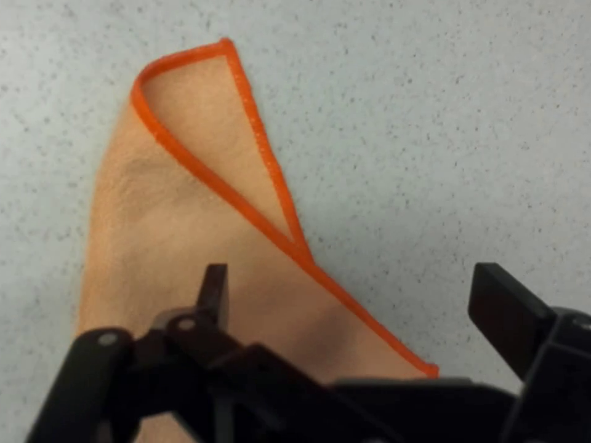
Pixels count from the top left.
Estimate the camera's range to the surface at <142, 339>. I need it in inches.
around 4.5in
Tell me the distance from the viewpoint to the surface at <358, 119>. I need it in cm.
around 22.1cm
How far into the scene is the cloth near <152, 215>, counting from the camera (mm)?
around 180mm
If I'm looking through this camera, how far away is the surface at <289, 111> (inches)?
around 8.0in
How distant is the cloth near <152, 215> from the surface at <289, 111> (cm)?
around 7.7cm
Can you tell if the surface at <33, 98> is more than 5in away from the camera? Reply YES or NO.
YES
